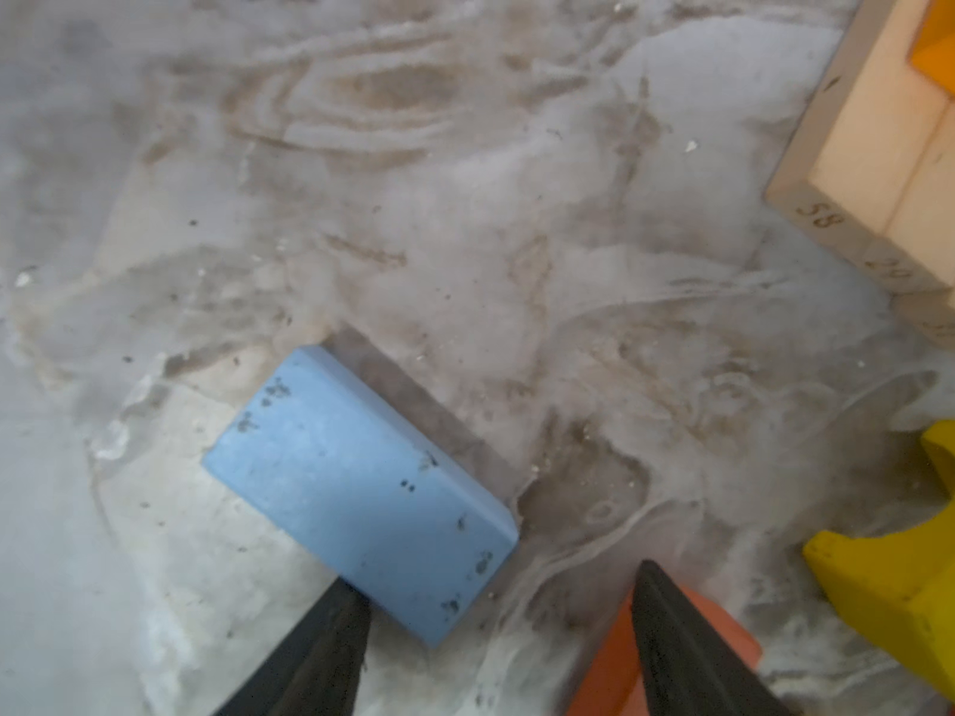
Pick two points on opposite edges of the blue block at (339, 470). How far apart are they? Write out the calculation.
True size ≈ 5.9 cm
Opposite edges: (252, 398), (483, 589)
Apparent size = √((483 - 252)² + (589 - 398)²) = 300 px
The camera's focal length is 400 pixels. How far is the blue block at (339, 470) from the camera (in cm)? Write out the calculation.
Distance from the camera = focal length × true size / apparent size = 400 × 5.9 / 300 = 7.9 cm
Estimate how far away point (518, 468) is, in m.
0.103
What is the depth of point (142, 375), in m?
0.089
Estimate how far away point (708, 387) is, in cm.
10.9
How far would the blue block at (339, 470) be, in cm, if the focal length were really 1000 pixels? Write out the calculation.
Distance from the camera = focal length × true size / apparent size = 1000 × 5.9 / 300 = 19.7 cm
